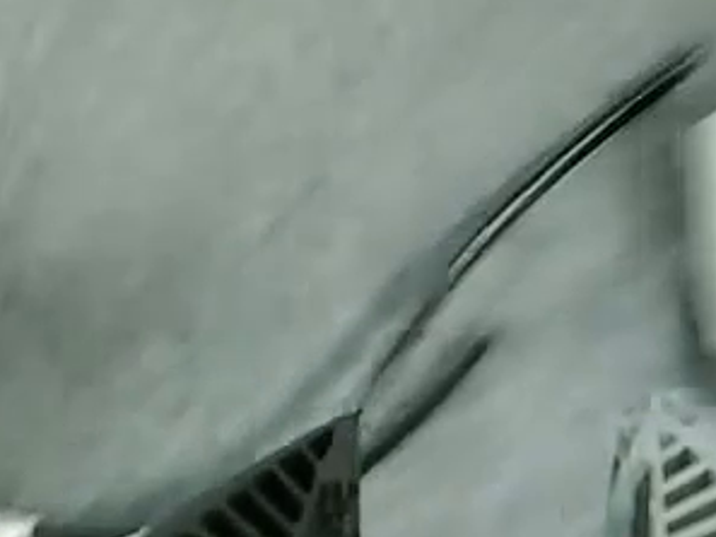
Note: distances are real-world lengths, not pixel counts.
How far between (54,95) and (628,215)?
13.5 centimetres

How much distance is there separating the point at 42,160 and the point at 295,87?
0.210ft

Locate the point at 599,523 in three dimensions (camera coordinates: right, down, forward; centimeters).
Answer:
(5.2, 5.5, 23.0)

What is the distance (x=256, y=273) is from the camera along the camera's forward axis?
249 millimetres

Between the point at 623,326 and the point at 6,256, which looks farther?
the point at 6,256

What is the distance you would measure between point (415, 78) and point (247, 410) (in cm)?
8.4

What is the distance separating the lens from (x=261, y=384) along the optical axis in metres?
0.249

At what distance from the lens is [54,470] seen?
0.261 metres

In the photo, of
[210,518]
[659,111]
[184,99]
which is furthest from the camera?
[184,99]

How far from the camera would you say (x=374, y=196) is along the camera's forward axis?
0.243 m

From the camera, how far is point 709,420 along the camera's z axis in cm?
22.6

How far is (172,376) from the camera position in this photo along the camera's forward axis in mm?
254

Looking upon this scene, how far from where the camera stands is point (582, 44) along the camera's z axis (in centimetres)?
23.1

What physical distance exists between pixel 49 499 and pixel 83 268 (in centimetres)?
5.6

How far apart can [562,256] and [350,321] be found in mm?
49

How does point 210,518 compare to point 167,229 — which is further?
point 167,229

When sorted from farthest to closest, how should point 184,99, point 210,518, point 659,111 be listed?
point 184,99 > point 659,111 > point 210,518

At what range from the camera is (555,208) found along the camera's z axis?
0.233 m

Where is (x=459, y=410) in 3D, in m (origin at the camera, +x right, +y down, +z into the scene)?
(0.022, 0.031, 0.239)

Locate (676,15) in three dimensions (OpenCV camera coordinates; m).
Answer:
(0.067, -0.053, 0.227)

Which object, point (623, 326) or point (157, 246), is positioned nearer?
point (623, 326)

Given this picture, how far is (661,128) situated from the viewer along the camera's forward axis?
22.8cm

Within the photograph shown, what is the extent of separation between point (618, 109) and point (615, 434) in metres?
0.069
